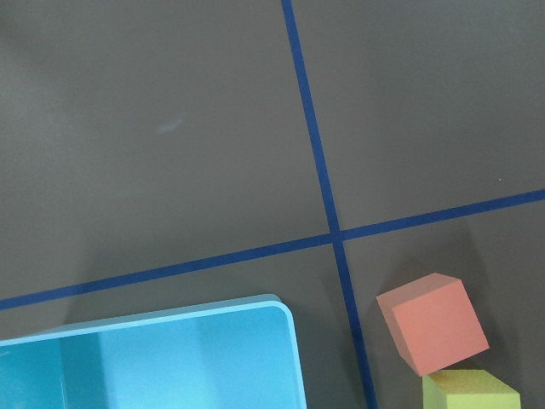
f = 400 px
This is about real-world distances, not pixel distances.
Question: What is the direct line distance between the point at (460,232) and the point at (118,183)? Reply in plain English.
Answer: The actual distance between the point at (460,232) and the point at (118,183) is close to 34.6 centimeters.

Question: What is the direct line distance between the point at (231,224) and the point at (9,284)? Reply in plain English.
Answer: The actual distance between the point at (231,224) and the point at (9,284) is close to 23.4 centimeters.

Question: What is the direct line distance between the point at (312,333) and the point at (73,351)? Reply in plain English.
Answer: The actual distance between the point at (312,333) and the point at (73,351) is close to 23.8 centimeters.

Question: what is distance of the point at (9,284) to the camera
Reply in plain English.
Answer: The picture puts the point at (9,284) at a depth of 40.1 centimeters.

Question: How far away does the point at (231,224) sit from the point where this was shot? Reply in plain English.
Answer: The estimated depth of the point at (231,224) from the camera is 39.8 centimeters.

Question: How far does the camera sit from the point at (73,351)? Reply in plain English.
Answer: In camera coordinates, the point at (73,351) has a depth of 39.2 centimeters.

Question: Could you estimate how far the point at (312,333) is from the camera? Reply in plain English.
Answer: Along the camera's viewing axis, the point at (312,333) is 38.9 centimeters out.

